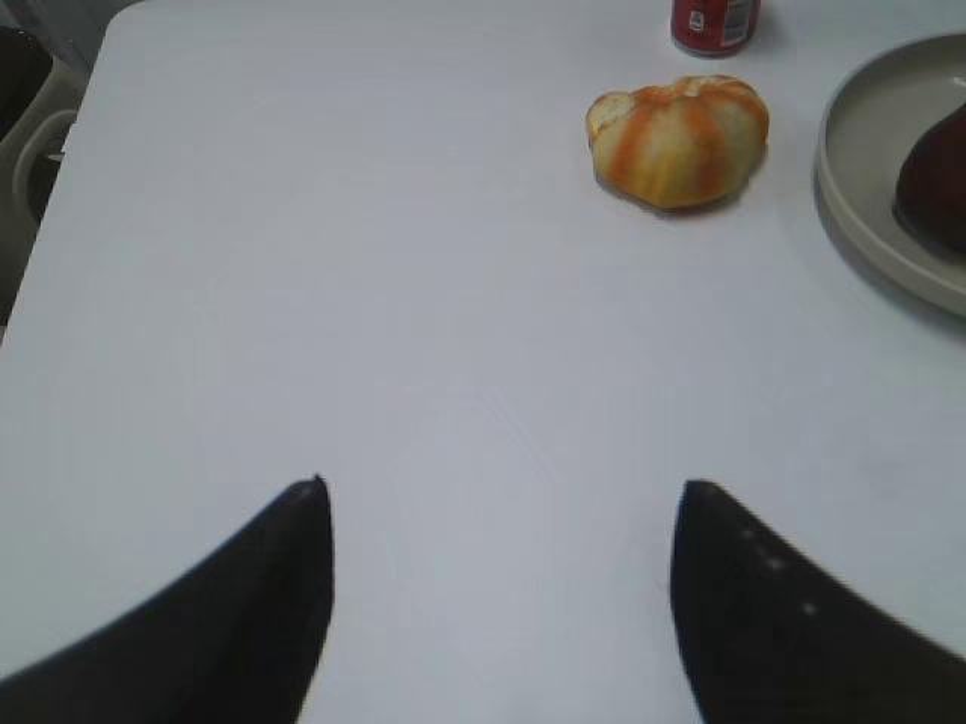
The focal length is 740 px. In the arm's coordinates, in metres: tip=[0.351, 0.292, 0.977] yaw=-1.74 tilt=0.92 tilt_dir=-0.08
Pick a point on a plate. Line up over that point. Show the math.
Plate: at (907, 89)
Spot straight below the gripper: (548, 685)
Error right in the picture: about 0.221 m
Error up in the picture: about 0.321 m
Picture right, in the arm's axes = (cos(yaw), sin(yaw)) = (cos(-1.74), sin(-1.74)) = (-0.168, -0.986)
Picture up, in the arm's axes = (-sin(yaw), cos(yaw)) = (0.986, -0.168)
Move = error right * picture right + error up * picture up = 0.221 * (-0.168, -0.986) + 0.321 * (0.986, -0.168) = (0.279, -0.272) m
Goal = tip + move = (0.351, 0.292) + (0.279, -0.272) = (0.630, 0.020) m
Distance to move = sqrt(0.279^2 + (-0.272)^2) = 0.390 m
Lined up to begin with (within 0.02 m)? 0.390 >= 0.02, so no
